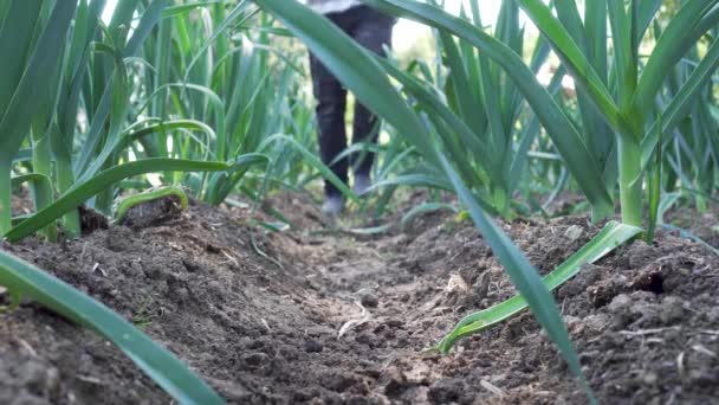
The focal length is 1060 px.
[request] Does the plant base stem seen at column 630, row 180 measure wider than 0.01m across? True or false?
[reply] True.
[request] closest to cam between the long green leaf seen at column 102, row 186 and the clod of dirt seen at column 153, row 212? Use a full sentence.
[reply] The nearer to the camera, of the long green leaf seen at column 102, row 186 and the clod of dirt seen at column 153, row 212, is the long green leaf.
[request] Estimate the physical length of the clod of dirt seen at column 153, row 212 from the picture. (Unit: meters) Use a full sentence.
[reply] Based on the photo, the length of the clod of dirt seen at column 153, row 212 is estimated at 0.09m.
